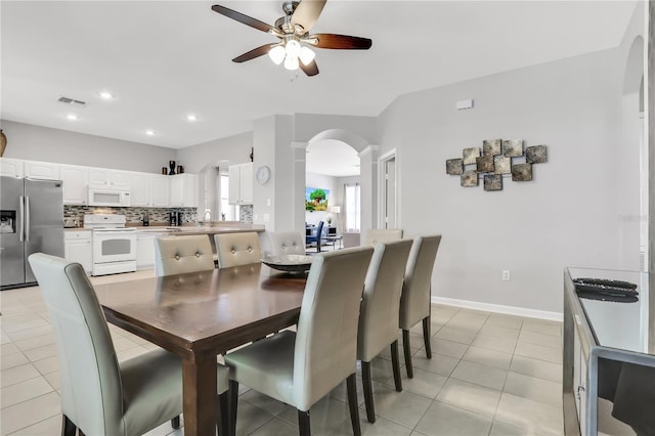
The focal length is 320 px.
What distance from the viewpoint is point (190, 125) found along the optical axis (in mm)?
5480

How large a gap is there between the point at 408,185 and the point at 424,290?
2.02 meters

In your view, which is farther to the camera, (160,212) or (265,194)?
(160,212)

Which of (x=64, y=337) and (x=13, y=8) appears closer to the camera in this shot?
(x=64, y=337)

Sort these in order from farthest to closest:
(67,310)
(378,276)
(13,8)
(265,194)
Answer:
1. (265,194)
2. (13,8)
3. (378,276)
4. (67,310)

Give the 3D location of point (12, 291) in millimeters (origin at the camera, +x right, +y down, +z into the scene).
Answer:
(-4454, 1036, 4539)

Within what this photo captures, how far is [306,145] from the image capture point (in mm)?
4918

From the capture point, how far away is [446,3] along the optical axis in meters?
2.38

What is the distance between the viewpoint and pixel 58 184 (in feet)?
16.6

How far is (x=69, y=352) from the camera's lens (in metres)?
1.16

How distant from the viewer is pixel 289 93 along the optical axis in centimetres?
412

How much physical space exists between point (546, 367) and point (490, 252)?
1519mm

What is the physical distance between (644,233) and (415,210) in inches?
87.3

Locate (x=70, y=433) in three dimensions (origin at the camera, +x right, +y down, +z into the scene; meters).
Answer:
(-1.09, 0.91, 1.35)

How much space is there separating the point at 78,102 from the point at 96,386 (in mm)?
4751

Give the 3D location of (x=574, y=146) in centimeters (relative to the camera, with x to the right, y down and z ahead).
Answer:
(246, -71, 319)

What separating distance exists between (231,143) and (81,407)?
5.55 metres

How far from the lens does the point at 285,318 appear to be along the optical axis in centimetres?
135

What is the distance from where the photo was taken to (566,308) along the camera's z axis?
175cm

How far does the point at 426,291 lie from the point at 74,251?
18.8 ft

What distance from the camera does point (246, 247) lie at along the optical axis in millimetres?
2779

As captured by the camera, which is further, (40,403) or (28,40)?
(28,40)

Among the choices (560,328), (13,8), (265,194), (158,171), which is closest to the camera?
(13,8)
